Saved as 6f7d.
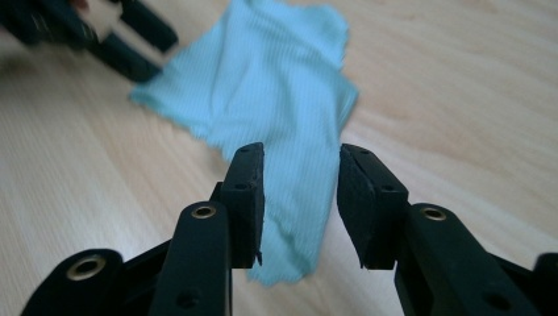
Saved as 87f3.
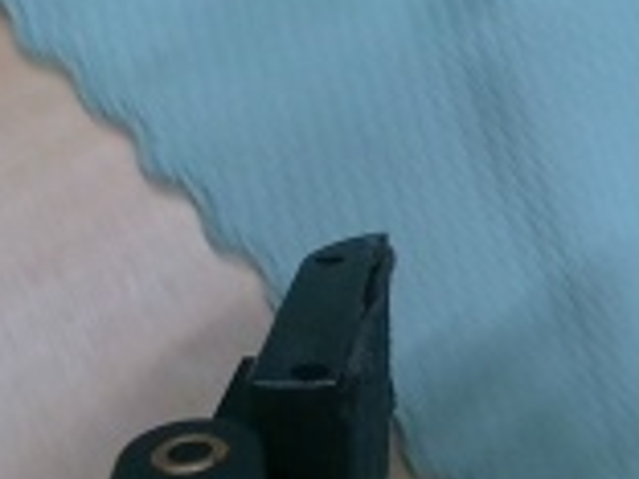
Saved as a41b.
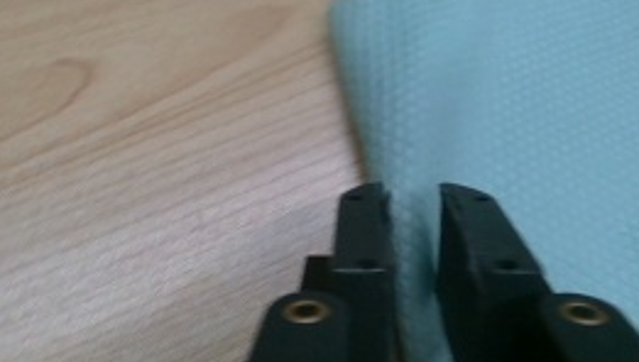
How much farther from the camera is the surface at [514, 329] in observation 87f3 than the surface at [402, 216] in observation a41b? 2.4 centimetres
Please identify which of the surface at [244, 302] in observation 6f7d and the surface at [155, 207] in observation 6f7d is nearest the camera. the surface at [244, 302] in observation 6f7d
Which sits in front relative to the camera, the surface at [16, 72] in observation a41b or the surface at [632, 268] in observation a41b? the surface at [632, 268] in observation a41b
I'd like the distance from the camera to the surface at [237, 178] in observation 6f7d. approx. 7.8 centimetres
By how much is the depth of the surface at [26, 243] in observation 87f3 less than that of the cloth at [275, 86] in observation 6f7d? 8.0 centimetres
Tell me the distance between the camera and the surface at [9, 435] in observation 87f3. approx. 11.7 centimetres
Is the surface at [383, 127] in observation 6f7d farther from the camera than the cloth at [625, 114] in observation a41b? yes
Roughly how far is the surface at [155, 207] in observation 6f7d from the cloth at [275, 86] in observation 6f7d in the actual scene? approx. 11.4 centimetres
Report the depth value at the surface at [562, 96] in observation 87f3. approx. 13.7 centimetres
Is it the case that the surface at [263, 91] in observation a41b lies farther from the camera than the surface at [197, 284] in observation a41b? yes
